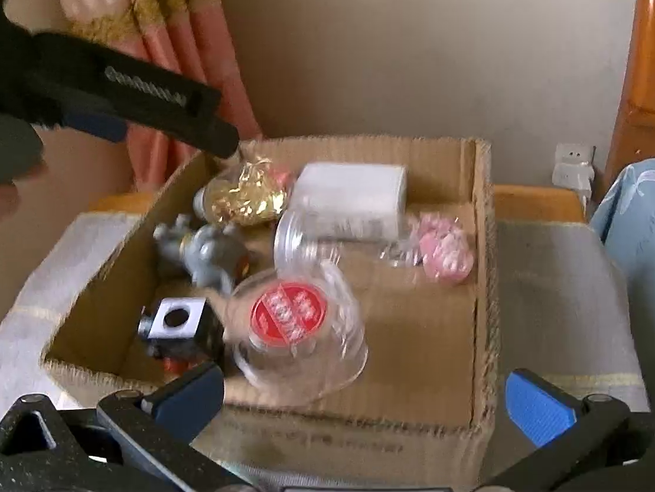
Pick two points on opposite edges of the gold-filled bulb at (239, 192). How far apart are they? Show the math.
Physical size ~ 6.9 cm
Edge pixels: (201, 192), (287, 192)
Apparent size = 287 - 201 = 86 px
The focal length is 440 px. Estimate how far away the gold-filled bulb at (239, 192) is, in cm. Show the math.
Distance = focal length * physical size / apparent size = 440 * 6.9 / 86 = 35.3 cm
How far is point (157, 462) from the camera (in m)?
0.063
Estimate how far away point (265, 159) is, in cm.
37.4
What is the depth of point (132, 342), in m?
0.289
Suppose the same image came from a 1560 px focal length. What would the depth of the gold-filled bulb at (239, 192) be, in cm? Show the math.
Distance = focal length * physical size / apparent size = 1560 * 6.9 / 86 = 125.2 cm
